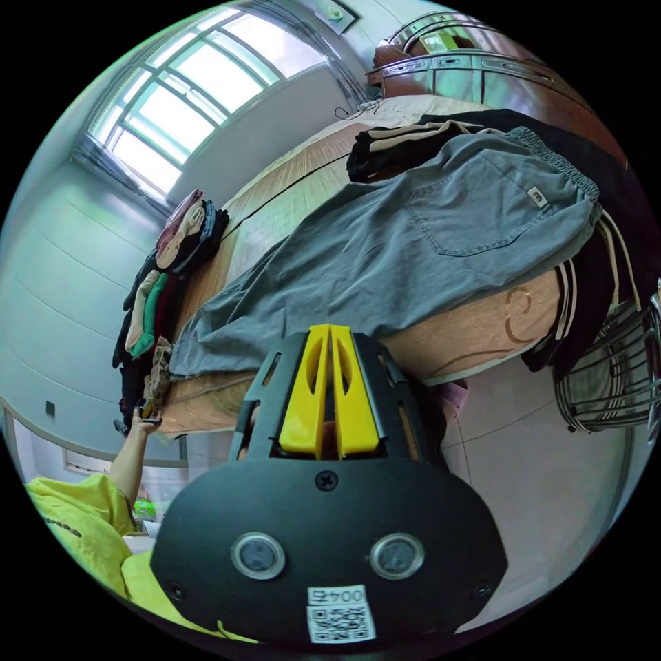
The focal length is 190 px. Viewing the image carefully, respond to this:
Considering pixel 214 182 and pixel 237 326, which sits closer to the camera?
pixel 237 326

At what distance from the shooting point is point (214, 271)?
0.731 metres

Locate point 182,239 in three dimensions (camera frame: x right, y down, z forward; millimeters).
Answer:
(-731, -469, 693)

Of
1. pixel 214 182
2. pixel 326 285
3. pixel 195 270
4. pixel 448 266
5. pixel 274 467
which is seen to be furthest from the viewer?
pixel 214 182

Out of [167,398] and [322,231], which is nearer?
[322,231]

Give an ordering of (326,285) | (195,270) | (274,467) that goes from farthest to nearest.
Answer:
(195,270), (326,285), (274,467)

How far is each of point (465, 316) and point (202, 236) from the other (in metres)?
1.085

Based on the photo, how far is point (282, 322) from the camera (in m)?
0.343

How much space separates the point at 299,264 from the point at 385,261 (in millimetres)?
190

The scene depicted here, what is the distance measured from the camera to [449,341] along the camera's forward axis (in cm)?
23.5

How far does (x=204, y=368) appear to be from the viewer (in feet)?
1.405

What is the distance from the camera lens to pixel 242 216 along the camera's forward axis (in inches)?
32.92

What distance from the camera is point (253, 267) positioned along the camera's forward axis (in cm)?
50.2

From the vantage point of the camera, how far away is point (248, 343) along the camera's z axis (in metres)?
0.361

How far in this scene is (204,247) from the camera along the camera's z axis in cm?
79.2

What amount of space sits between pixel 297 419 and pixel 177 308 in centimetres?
115.8

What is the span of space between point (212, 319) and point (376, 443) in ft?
1.805

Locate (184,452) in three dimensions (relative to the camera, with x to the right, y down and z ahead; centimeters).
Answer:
(-137.1, 107.0, 127.2)

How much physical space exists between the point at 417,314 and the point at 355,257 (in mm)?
163

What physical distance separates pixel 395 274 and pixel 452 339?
4.67 inches

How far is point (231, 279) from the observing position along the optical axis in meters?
0.591

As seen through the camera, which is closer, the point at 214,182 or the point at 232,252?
the point at 232,252

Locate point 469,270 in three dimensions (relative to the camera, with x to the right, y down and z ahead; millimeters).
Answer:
(166, -81, 193)
